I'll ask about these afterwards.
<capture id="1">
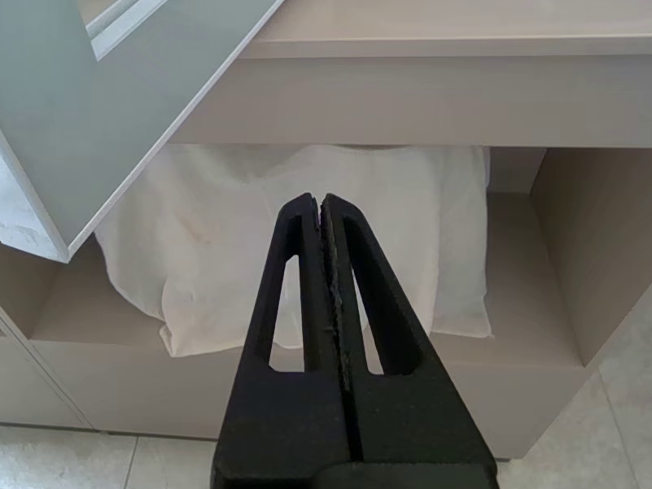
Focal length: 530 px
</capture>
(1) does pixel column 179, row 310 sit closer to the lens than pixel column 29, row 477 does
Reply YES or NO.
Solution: YES
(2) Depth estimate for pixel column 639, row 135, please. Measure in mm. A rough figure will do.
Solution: It's about 452mm away.
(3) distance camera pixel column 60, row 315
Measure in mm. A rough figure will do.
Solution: 798mm or so.
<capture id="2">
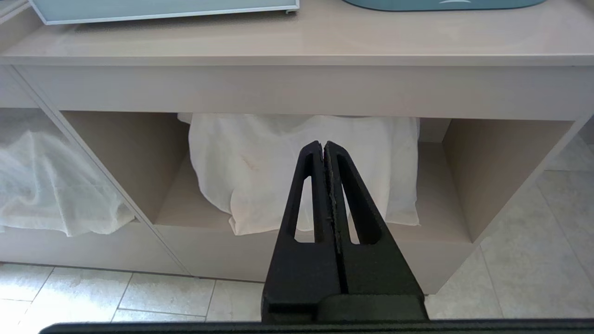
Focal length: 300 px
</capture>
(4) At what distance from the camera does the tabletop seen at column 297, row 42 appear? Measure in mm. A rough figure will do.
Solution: The camera is 393mm from the tabletop seen at column 297, row 42.
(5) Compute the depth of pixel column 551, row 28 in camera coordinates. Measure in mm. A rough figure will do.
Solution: It's roughly 387mm from the lens.
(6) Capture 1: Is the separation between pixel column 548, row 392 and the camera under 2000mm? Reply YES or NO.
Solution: YES
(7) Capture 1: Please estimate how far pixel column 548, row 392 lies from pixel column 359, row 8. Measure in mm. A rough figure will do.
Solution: About 665mm apart.
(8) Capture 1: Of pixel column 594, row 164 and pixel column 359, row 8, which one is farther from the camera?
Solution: Pixel column 594, row 164, I'd say.
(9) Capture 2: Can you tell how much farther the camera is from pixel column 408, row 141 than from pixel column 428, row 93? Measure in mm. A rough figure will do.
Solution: by 236mm
